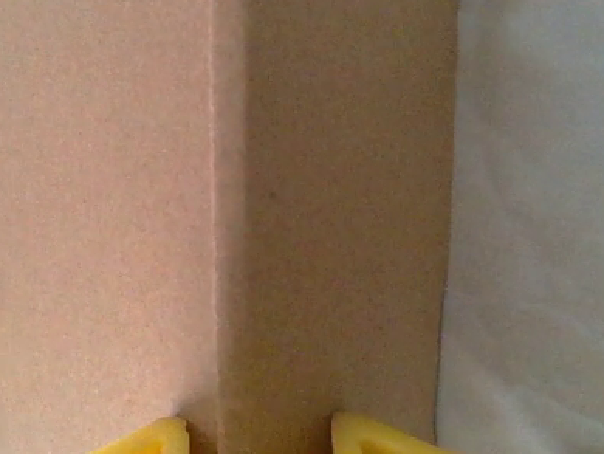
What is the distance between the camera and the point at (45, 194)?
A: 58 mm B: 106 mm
B: 106 mm
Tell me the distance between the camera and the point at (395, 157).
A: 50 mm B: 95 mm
B: 95 mm
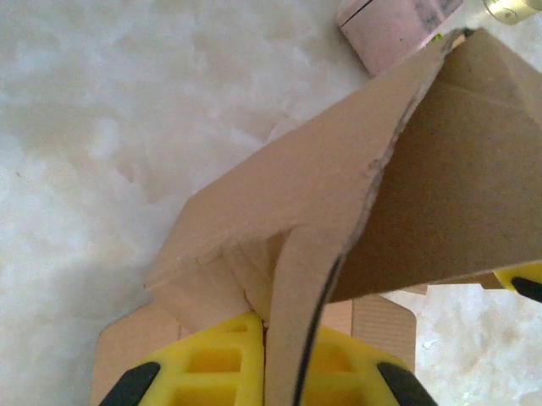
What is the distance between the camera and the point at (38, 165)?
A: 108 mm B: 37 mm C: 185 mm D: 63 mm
C: 185 mm
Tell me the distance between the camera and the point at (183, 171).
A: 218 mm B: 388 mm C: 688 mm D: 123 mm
A: 218 mm
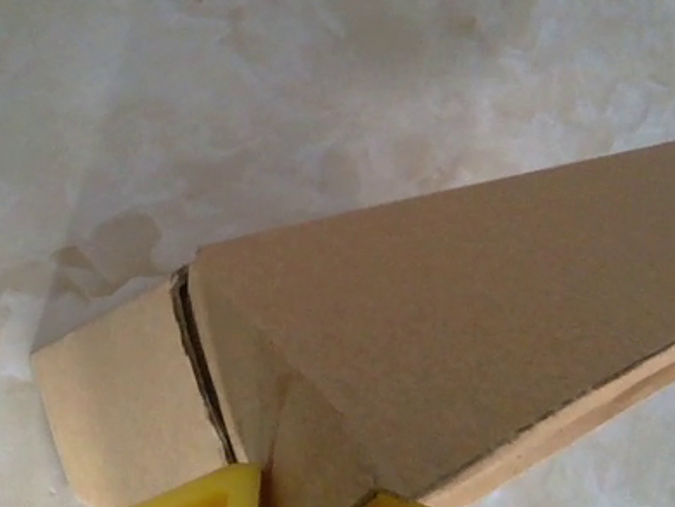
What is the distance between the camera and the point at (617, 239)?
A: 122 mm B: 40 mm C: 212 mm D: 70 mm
A: 122 mm
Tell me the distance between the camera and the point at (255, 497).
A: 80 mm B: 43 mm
A: 80 mm
